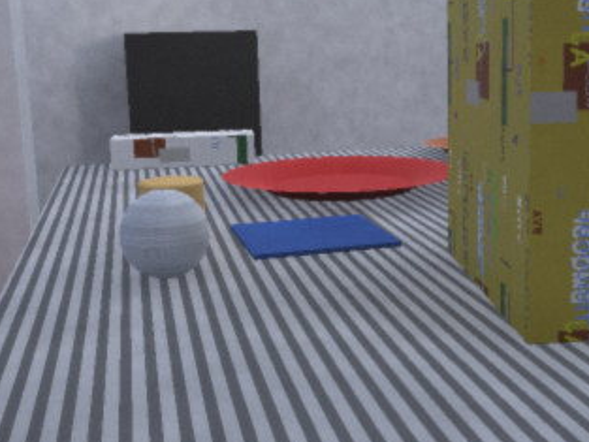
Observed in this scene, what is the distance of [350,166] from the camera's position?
3.169 feet

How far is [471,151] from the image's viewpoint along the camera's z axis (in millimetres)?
528

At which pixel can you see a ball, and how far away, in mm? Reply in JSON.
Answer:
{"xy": [164, 234], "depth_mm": 546}

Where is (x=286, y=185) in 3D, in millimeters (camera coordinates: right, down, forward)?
(-7, -36, 892)

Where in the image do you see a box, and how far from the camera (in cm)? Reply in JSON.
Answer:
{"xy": [554, 38], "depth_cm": 39.8}

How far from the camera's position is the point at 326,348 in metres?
0.44

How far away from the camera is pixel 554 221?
0.42 meters

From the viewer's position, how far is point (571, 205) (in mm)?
415

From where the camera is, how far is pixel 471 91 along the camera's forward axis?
521 millimetres

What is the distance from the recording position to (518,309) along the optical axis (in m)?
0.44

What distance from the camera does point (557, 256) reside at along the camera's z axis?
419 millimetres

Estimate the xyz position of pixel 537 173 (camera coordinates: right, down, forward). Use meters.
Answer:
(0.114, -0.022, 0.411)
